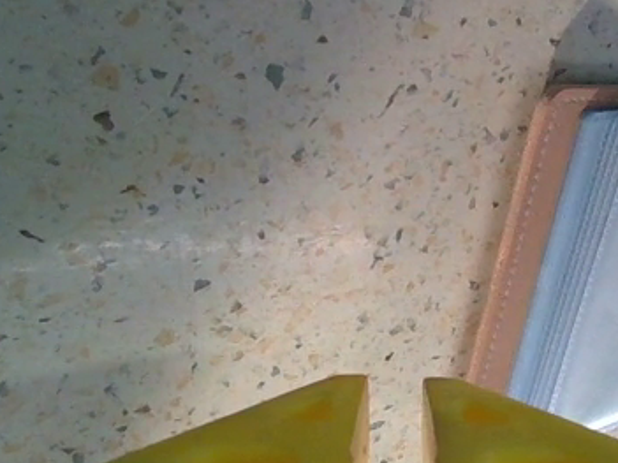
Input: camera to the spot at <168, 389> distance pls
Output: 0.135 meters.
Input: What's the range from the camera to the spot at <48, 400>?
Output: 0.125 meters.
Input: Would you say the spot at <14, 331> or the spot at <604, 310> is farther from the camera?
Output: The spot at <604, 310>.
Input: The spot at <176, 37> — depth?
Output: 0.104 meters.
